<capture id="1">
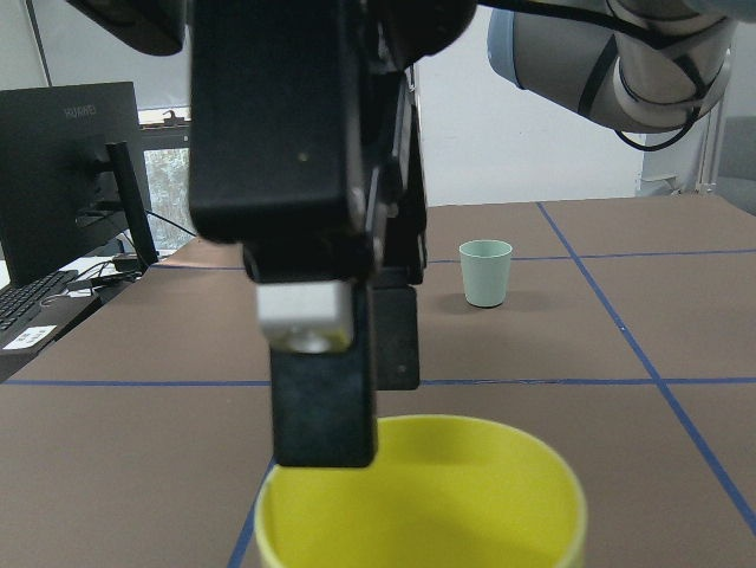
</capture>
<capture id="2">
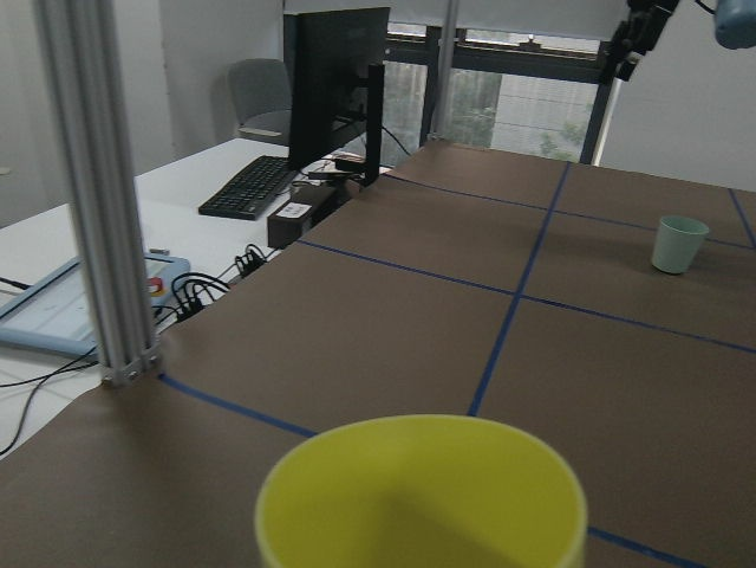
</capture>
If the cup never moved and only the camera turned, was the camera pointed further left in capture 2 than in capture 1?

Yes.

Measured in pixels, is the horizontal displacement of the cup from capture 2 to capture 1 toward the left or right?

Left.

